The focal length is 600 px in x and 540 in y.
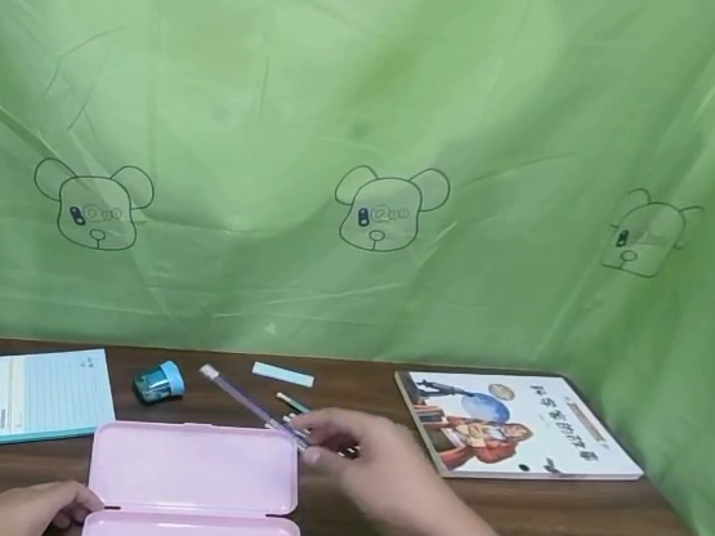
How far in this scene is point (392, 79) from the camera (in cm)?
59.7

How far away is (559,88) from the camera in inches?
26.10

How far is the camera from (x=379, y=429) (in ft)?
1.619

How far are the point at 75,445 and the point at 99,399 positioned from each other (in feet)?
0.228

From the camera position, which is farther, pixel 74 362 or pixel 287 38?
pixel 74 362

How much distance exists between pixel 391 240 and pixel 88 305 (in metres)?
0.366

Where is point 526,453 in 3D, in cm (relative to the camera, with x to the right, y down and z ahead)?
(18.4, 23.1, 73.2)

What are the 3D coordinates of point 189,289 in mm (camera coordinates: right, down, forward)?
(-192, 27, 681)

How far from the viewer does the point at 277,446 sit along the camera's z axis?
1.938ft

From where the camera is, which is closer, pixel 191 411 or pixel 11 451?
pixel 11 451

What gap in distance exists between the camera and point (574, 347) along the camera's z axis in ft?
2.985

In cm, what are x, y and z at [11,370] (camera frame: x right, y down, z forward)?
(-39.9, 13.3, 62.7)

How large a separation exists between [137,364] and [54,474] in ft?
0.619

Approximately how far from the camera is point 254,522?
0.538 m

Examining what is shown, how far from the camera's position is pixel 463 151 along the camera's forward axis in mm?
677

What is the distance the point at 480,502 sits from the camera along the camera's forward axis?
666 millimetres

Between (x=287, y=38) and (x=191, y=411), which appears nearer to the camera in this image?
(x=287, y=38)

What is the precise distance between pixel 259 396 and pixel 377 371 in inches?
6.69

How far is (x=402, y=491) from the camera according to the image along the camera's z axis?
46.2 cm

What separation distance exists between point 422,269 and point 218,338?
26.4 cm

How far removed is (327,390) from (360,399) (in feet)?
0.131
